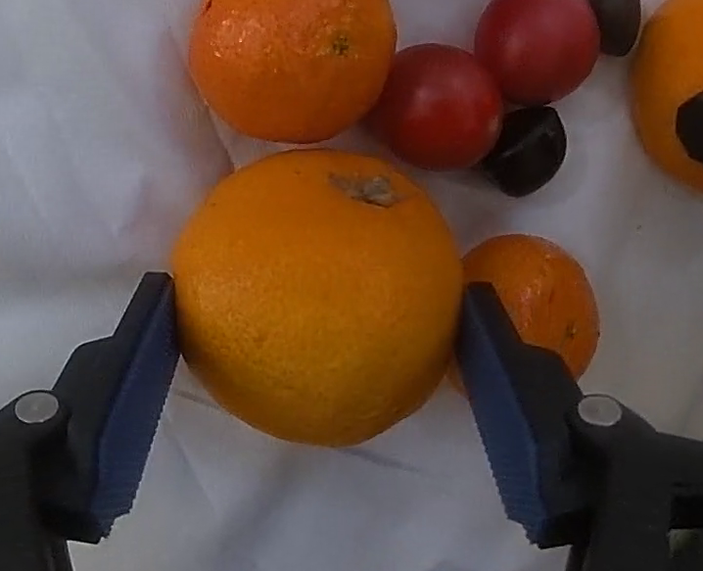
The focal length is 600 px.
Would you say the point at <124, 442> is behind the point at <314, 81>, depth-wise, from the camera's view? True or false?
false
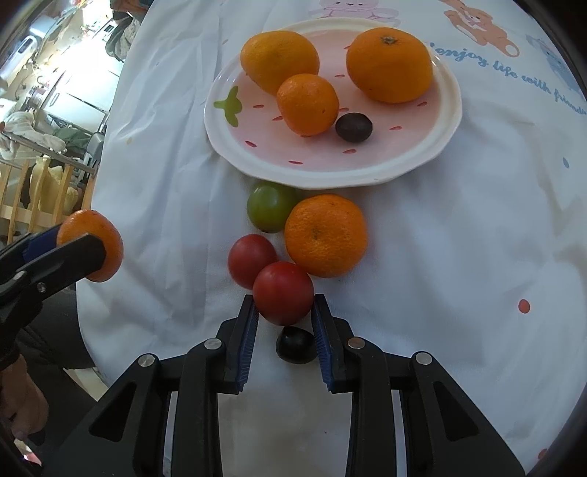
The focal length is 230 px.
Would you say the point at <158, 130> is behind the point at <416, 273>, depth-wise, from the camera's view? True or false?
true
